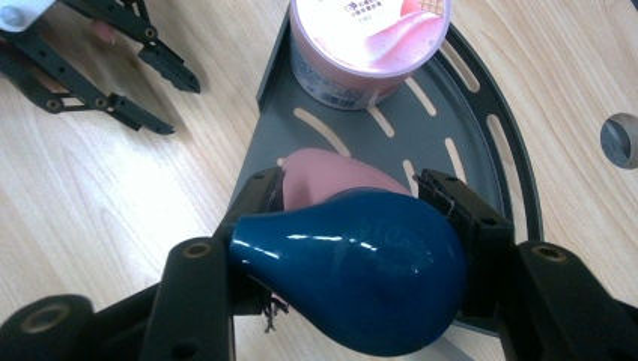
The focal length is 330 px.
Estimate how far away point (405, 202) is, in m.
0.079
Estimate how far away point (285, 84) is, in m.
0.251
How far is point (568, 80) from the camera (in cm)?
28.3
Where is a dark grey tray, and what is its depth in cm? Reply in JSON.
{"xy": [285, 134], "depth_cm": 24.8}
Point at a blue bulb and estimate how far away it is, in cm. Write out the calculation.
Location: (357, 256)
Endpoints: (299, 211), (448, 323)
Span in pixels = sqrt((448 - 299)**2 + (323 - 211)**2) = 186 px
Actual span ~ 4.2 cm
Depth = focal length * actual span / span in pixels = 330 * 4.2 / 186 = 7.5 cm
